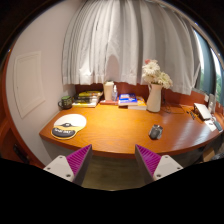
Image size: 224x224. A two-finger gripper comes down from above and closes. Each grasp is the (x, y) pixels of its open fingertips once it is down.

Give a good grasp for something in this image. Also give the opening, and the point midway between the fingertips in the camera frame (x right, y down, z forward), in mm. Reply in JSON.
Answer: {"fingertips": [[149, 130], [162, 136]], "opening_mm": 84, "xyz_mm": [238, 116, 423]}

